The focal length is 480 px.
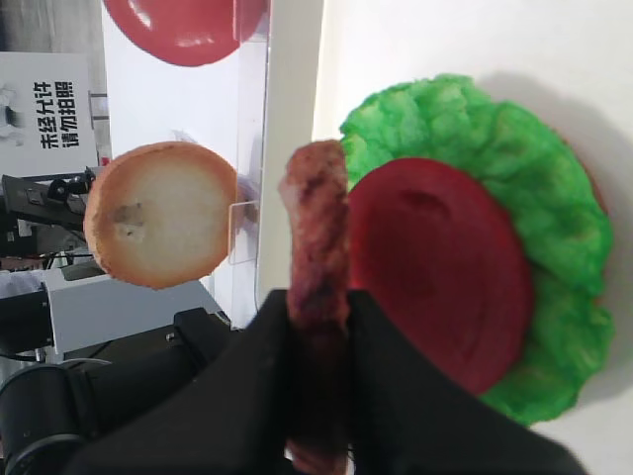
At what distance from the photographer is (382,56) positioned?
20.2cm

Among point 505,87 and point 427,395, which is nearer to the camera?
point 427,395

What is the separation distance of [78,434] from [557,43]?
0.423m

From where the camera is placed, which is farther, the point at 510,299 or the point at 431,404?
the point at 510,299

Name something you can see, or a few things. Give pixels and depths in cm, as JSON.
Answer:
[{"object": "patty", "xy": [316, 223], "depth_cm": 10.1}, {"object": "tomato slice", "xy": [435, 267], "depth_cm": 15.0}]

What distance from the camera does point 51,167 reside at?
2.885 metres

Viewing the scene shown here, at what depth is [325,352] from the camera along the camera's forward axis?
3.98 inches

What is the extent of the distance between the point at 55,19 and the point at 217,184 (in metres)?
4.982

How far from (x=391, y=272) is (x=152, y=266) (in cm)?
18.3

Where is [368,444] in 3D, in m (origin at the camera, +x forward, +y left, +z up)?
(0.080, -0.008, -0.036)

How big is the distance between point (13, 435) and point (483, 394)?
1.255 ft

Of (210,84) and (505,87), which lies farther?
(210,84)

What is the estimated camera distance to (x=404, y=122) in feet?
0.546

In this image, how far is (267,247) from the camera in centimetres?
27.2

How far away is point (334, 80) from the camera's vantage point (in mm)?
232

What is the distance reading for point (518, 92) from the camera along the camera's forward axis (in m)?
0.152

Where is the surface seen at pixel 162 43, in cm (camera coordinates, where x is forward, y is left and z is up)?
(24.5, 7.9, 9.0)

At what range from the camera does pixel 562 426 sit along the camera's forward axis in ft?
0.512
